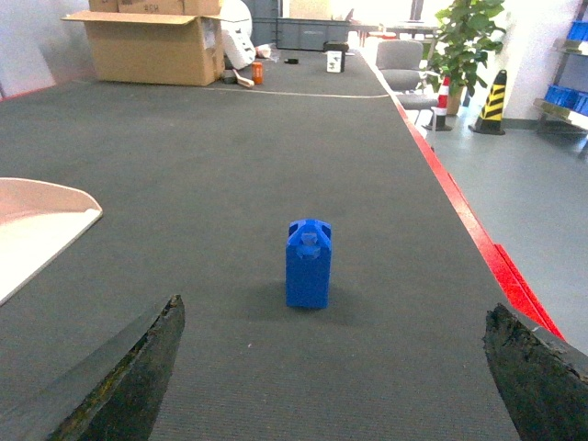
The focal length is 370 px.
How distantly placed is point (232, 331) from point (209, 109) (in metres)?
0.94

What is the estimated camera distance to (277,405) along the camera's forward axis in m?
0.30

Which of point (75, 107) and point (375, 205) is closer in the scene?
point (375, 205)

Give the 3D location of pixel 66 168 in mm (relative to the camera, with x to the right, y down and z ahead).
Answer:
(-469, -117, 720)

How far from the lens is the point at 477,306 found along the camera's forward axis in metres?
0.41

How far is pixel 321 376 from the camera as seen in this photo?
32.3cm

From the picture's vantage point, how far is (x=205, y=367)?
326 millimetres

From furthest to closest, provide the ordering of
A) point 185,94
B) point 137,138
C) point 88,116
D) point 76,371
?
1. point 185,94
2. point 88,116
3. point 137,138
4. point 76,371

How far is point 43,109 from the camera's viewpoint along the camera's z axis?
1092mm

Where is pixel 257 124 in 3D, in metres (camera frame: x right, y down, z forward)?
(-0.125, -0.290, 1.028)

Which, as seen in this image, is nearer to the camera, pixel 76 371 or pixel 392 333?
pixel 76 371

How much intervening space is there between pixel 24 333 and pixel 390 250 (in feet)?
1.40

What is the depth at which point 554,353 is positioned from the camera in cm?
7.6

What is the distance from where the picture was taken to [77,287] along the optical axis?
0.41 meters

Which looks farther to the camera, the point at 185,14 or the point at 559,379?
the point at 185,14

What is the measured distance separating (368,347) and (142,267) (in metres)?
0.29

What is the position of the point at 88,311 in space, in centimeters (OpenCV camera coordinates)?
(-22.5, 9.0, 38.2)

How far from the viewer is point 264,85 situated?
1516 mm

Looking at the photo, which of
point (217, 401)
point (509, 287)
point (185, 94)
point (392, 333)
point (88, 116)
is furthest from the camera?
point (185, 94)

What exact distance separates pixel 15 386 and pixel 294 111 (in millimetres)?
1011

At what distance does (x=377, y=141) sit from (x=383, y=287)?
1.936ft

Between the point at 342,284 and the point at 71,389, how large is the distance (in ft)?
1.25

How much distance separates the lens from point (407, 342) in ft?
1.18
